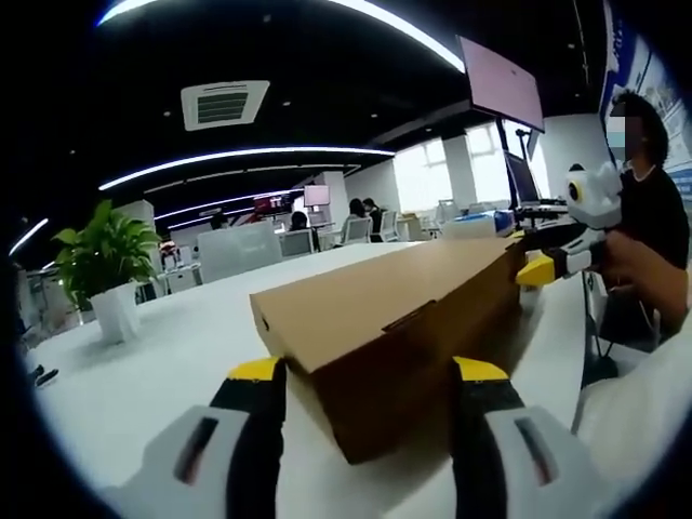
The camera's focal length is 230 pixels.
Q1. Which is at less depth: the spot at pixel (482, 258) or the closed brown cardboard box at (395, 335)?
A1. closed brown cardboard box at (395, 335)

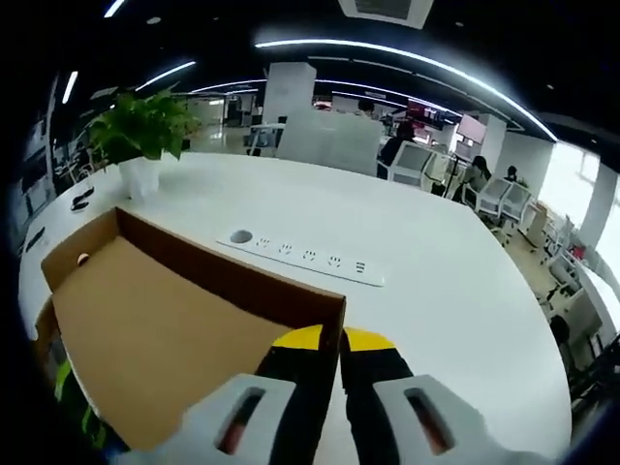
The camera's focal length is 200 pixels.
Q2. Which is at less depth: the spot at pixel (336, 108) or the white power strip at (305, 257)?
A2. white power strip at (305, 257)

